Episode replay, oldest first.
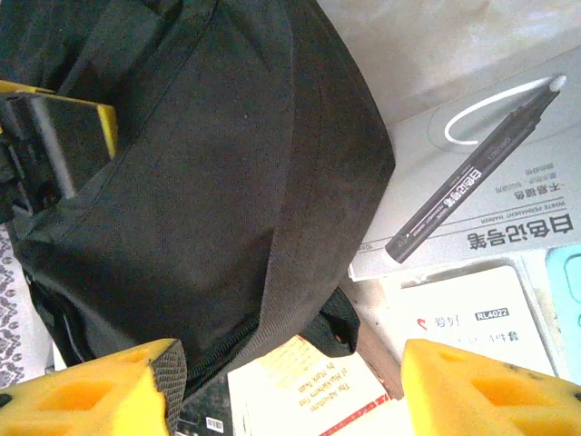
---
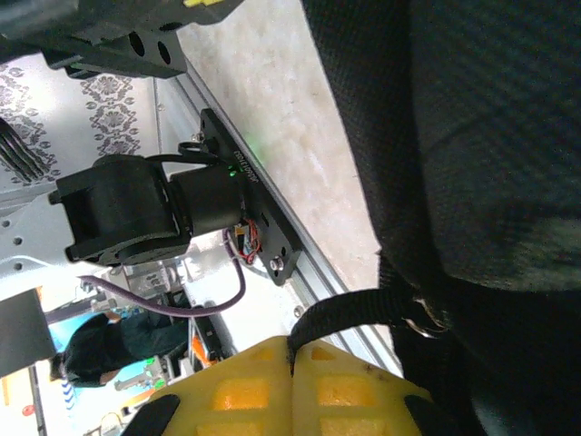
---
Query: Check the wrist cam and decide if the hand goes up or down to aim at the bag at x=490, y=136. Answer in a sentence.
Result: To point straight at the bag at x=490, y=136, the robot's hand shifts in its camera picture up.
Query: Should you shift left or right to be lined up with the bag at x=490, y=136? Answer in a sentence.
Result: Compared with the jaws, the bag at x=490, y=136 is off to the right.
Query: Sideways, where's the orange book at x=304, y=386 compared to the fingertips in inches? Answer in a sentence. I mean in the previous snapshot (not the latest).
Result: The sideways correction needed to align the end effector with the orange book at x=304, y=386 is 0.4 in to the right.
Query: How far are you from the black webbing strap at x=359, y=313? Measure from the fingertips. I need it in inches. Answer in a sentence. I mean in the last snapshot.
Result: Measured at the fingertips, my distance to the black webbing strap at x=359, y=313 is 1.0 in.
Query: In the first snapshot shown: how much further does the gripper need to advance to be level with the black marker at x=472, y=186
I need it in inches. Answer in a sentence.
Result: Along the tool axis, the black marker at x=472, y=186 sits beyond the tool tip by 4.1 in.
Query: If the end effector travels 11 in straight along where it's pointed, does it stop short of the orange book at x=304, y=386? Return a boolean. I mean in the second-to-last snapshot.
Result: False
